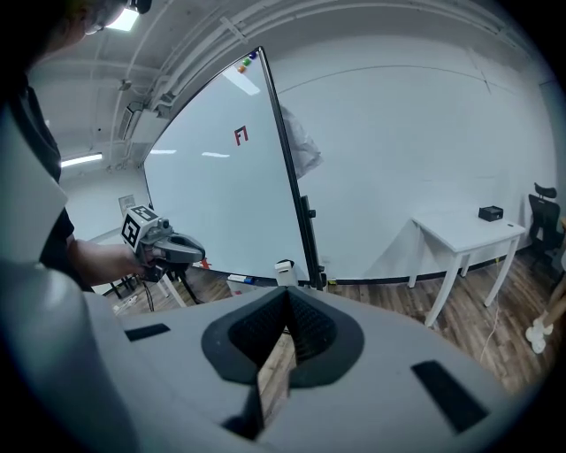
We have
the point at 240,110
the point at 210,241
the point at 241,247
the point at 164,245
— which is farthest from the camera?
the point at 210,241

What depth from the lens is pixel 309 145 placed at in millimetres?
367

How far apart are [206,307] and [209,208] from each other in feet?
1.94

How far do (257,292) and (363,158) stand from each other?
127.8 centimetres

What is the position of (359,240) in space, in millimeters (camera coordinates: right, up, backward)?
(727, -159, -1219)

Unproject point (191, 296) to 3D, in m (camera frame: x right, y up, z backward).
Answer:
(-0.940, -0.725, -1.075)

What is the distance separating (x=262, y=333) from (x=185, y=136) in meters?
0.79

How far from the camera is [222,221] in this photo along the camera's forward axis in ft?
1.80

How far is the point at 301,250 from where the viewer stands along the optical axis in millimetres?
457

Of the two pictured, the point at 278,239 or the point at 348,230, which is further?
the point at 348,230

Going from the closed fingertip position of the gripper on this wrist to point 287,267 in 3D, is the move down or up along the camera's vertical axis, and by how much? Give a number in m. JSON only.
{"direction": "down", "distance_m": 0.092}

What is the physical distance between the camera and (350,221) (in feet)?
3.92

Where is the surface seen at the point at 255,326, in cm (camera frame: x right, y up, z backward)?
(-1.8, -5.9, -6.5)

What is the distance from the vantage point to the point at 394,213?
1021 mm

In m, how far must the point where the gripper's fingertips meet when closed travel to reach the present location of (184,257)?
0.23

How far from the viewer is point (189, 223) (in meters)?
0.66

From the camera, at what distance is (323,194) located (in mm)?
1205

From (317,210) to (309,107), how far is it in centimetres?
97.6

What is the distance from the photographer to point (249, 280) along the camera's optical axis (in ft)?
1.86

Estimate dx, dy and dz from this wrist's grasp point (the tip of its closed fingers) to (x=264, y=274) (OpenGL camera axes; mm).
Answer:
(-84, -166, -447)

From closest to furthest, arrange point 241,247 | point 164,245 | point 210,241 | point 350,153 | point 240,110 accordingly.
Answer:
1. point 164,245
2. point 240,110
3. point 241,247
4. point 210,241
5. point 350,153

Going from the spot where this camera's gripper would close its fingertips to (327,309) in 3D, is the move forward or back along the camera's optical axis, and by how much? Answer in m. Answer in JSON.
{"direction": "back", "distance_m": 0.040}

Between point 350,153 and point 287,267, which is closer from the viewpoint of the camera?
point 287,267

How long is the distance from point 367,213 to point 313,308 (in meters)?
1.29

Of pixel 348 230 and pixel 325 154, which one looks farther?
pixel 348 230

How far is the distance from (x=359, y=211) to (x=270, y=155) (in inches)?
41.35

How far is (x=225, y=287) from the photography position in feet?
6.22
